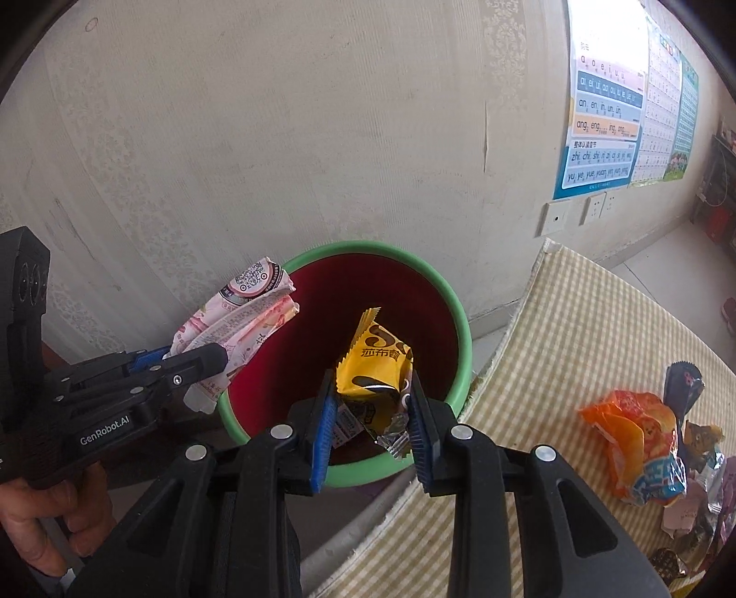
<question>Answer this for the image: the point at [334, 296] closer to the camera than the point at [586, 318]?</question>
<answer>no</answer>
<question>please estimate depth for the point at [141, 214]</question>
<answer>about 260 millimetres</answer>
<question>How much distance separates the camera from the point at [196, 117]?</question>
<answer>about 210 millimetres</answer>
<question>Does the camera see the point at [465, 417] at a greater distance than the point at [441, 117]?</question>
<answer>no</answer>
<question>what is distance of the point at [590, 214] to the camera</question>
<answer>about 533 millimetres</answer>
